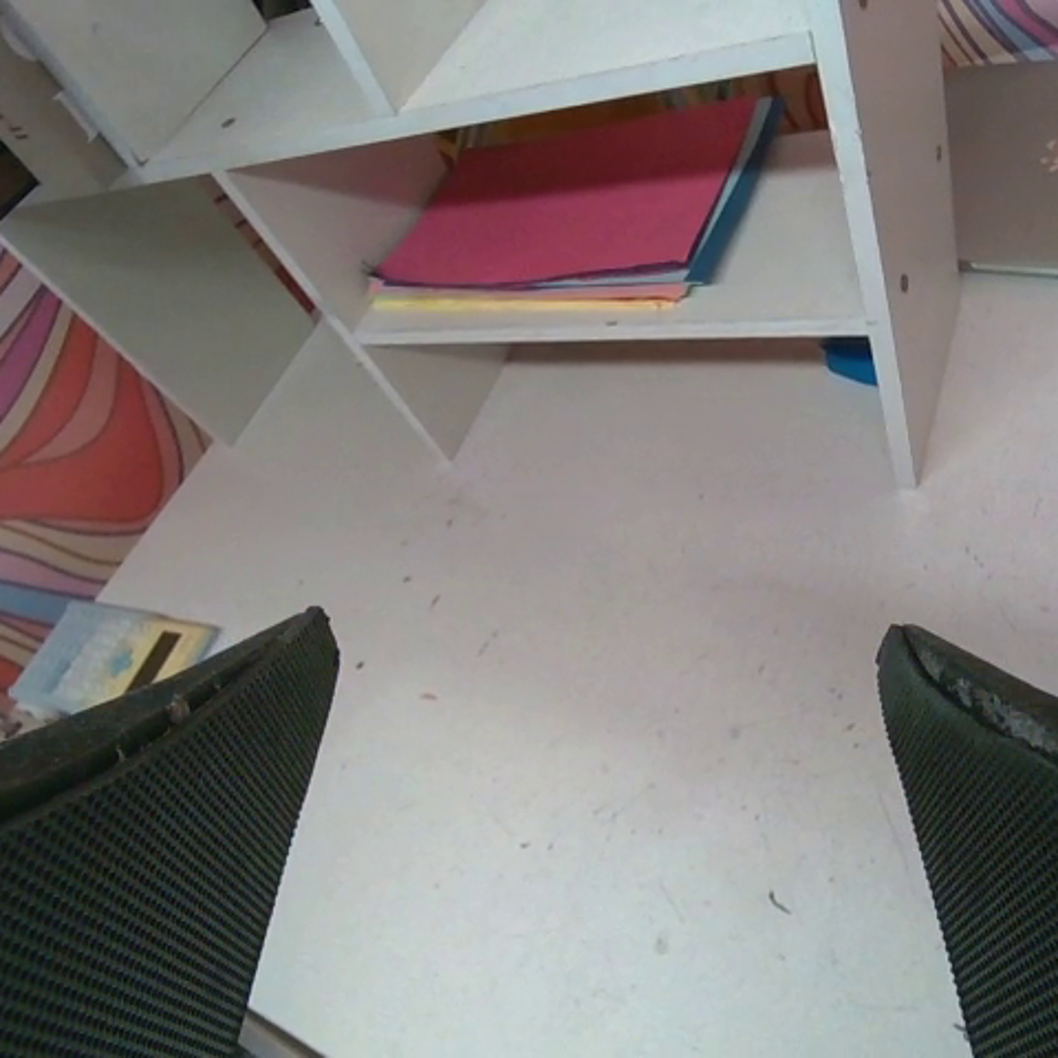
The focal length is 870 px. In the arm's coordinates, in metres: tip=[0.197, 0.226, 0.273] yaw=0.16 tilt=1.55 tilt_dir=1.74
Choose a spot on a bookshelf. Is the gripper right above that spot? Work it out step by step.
Bookshelf: pixel (311, 131)
Going straight down, the gripper lands at: (864, 972)
Gap right in the image ≈ -0.157 m
Gap up in the image ≈ 0.317 m
Image right, in the arm's axes = (cos(yaw), sin(yaw)) = (cos(0.16), sin(0.16)) = (0.987, 0.159)
Image up, in the arm's axes = (-sin(yaw), cos(yaw)) = (-0.159, 0.987)
Move = gap right · image right + gap up · image up = -0.157 · (0.987, 0.159) + 0.317 · (-0.159, 0.987) = (-0.205, 0.288) m
New position = tip + move = (0.197, 0.226) + (-0.205, 0.288) = (-0.008, 0.514) m
Distance to move = √((-0.205)² + 0.288²) = 0.354 m
Lined up (within 0.02 m)? 0.354 ≥ 0.02, so no
